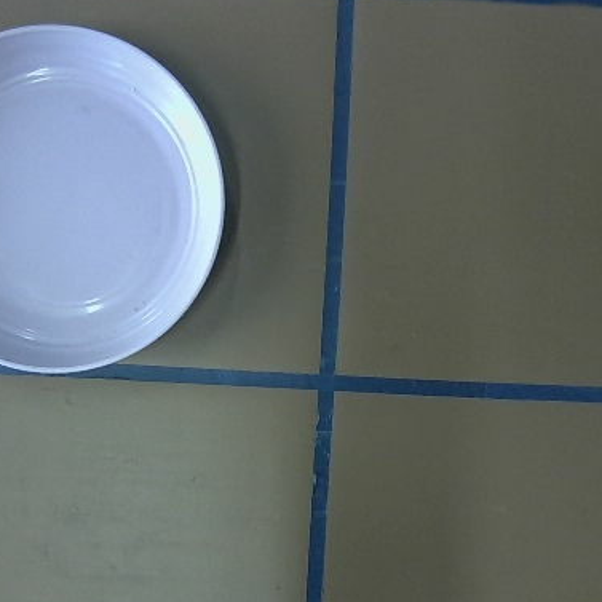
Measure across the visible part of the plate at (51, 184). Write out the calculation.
Actual size ≈ 19.8 cm
Edges: (51, 26), (51, 371)
Apparent size = 371 - 26 = 345 px
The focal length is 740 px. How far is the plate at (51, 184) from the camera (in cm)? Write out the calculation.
Depth = focal length · actual size / apparent size = 740 · 19.8 / 345 = 42.5 cm
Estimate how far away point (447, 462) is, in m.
0.455
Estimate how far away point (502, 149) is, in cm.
44.7
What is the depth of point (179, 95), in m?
0.427
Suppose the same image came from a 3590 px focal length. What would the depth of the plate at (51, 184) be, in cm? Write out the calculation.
Depth = focal length · actual size / apparent size = 3590 · 19.8 / 345 = 206.0 cm
